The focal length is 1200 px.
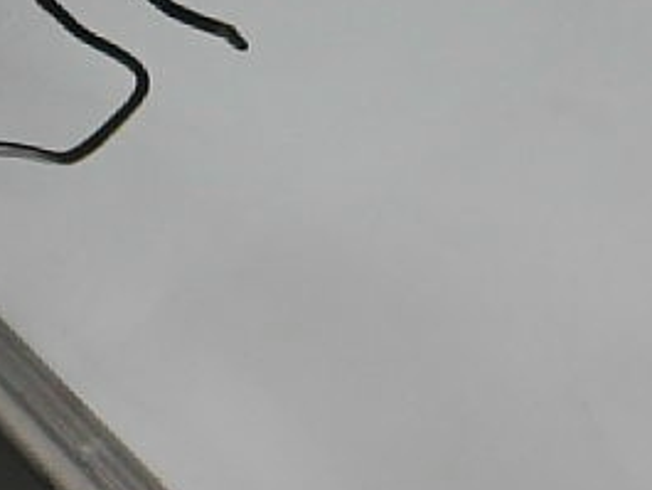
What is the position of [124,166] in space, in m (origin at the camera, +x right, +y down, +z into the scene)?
(-0.052, -0.020, 0.312)

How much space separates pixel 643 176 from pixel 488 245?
0.129 ft

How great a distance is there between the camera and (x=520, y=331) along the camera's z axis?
28.7cm

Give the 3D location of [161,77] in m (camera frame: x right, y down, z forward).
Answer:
(-0.043, -0.043, 0.316)

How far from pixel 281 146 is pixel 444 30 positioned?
49mm

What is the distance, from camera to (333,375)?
11.49 inches

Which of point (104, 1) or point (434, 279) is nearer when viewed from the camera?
point (434, 279)

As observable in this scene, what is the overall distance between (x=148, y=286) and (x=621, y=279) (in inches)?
4.54

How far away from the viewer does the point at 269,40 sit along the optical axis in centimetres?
31.3

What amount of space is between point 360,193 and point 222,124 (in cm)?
4.1

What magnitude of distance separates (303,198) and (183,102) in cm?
4.2

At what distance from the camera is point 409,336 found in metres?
0.29

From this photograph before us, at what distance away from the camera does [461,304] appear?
291 millimetres

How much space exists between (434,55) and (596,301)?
7.3 centimetres

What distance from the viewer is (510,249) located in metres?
0.29

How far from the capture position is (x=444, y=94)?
0.30 metres

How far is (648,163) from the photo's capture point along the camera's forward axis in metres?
0.29

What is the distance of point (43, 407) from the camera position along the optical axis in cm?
29.9

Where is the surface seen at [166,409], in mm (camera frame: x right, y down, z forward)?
(-40, 41, 296)
